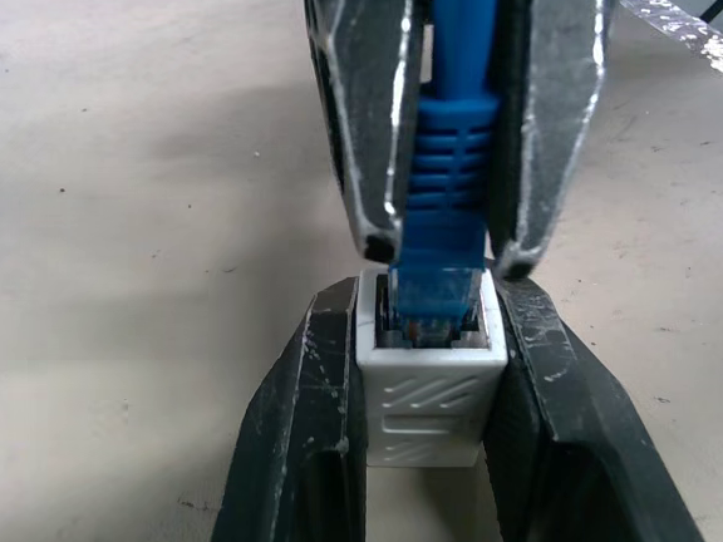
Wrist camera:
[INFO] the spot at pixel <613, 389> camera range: 6 centimetres
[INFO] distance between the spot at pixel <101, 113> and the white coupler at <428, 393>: 16 centimetres
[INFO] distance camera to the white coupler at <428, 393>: 7 centimetres
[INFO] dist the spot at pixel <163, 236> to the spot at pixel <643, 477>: 12 centimetres
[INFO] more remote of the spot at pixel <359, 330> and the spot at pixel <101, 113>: the spot at pixel <101, 113>
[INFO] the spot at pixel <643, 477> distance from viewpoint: 6 centimetres
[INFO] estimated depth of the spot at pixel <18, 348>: 11 centimetres
